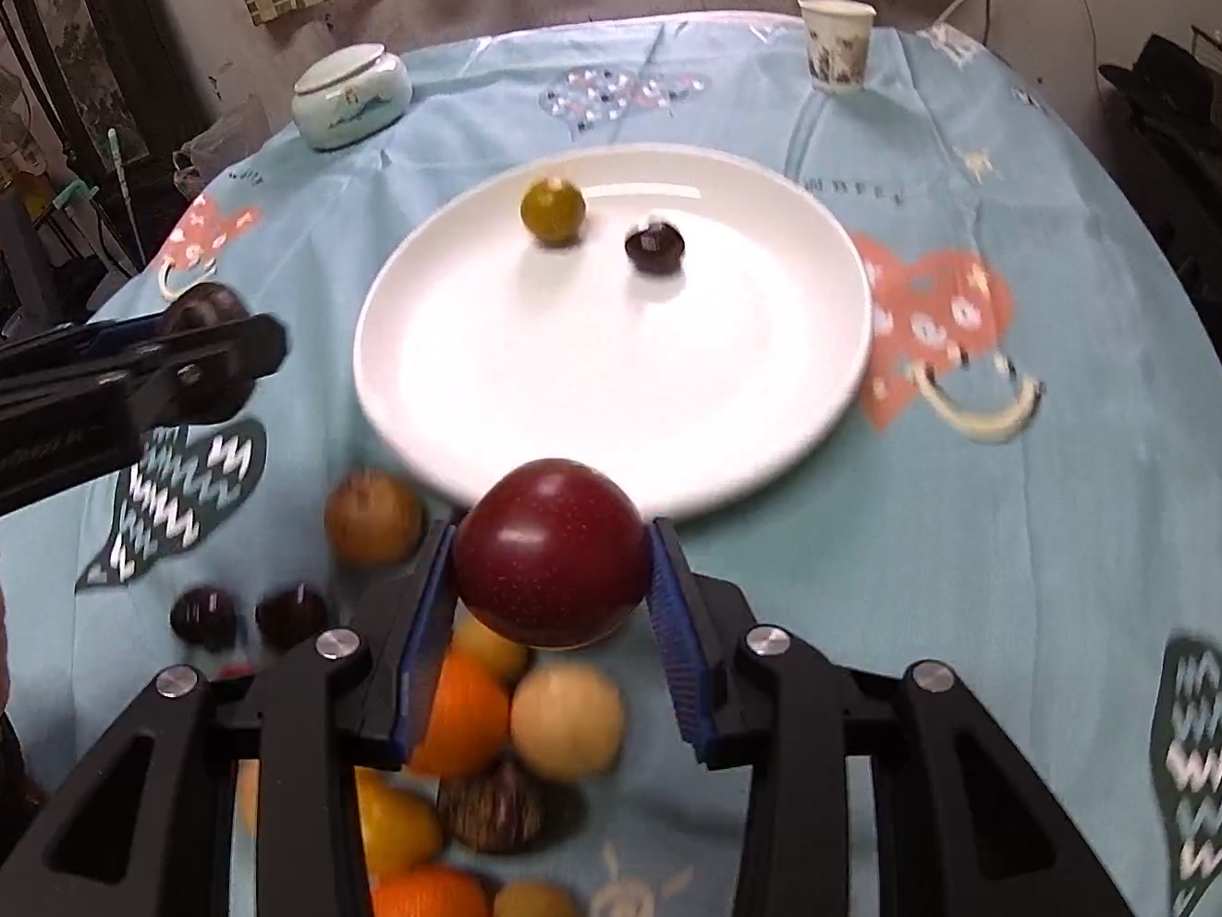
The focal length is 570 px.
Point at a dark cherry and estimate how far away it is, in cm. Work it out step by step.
Position in the image: (656, 248)
Endpoints: (625, 248), (684, 248)
Apparent size = 684 - 625 = 59 px
Real size: about 3.2 cm
Distance = focal length * real size / apparent size = 570 * 3.2 / 59 = 30.9 cm
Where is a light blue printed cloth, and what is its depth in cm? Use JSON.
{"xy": [898, 536], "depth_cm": 19.3}
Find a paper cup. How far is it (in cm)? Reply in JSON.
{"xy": [837, 27], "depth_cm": 37.5}
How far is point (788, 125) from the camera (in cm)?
39.3
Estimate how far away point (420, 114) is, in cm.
54.6
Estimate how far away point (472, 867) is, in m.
0.147
